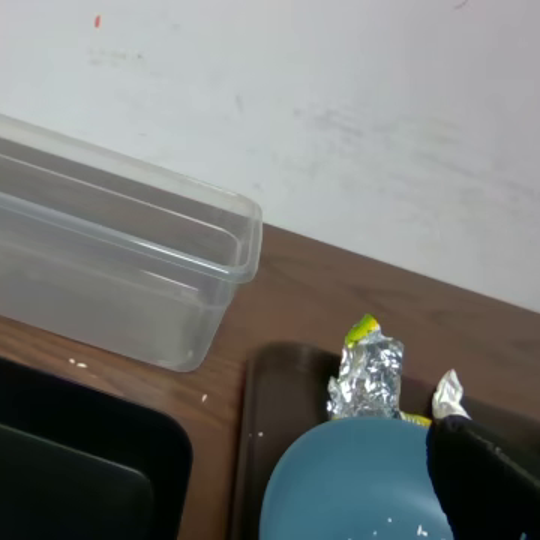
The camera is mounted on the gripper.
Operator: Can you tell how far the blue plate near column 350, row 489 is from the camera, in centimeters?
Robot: The camera is 28.4 centimetres from the blue plate near column 350, row 489.
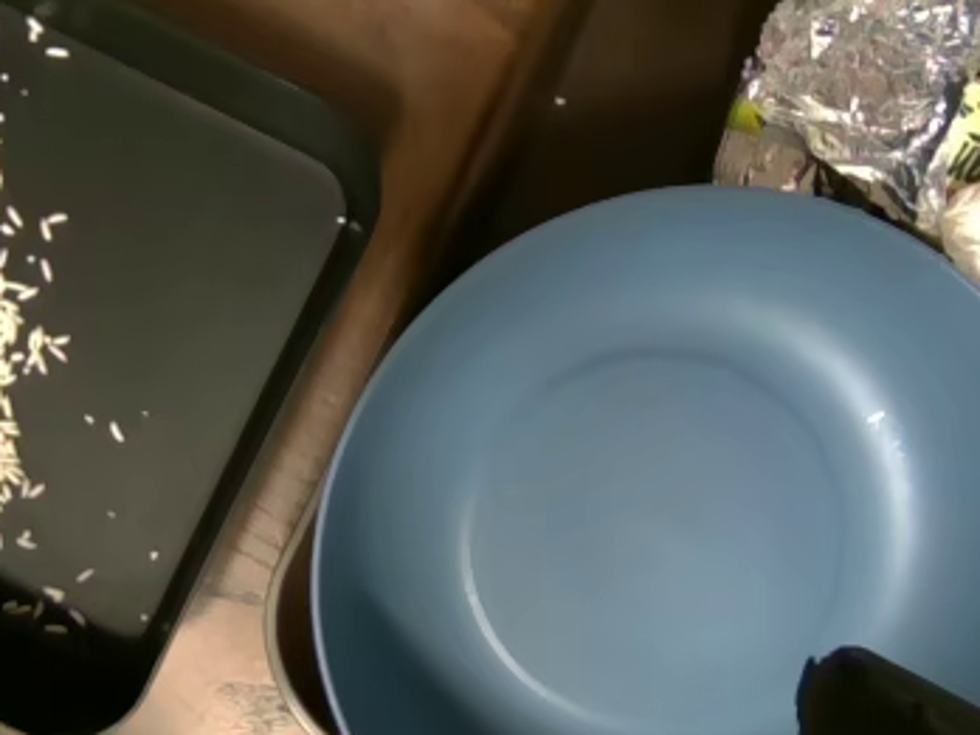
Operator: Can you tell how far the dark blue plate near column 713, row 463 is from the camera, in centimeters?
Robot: The camera is 27.7 centimetres from the dark blue plate near column 713, row 463.
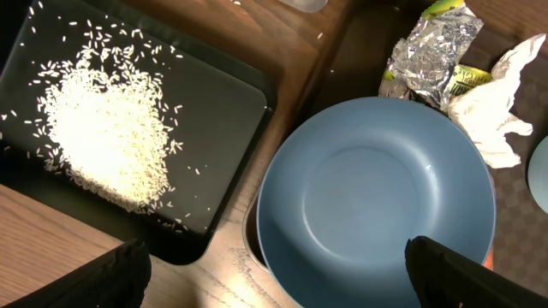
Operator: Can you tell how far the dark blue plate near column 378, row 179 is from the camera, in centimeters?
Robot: The camera is 27.7 centimetres from the dark blue plate near column 378, row 179.
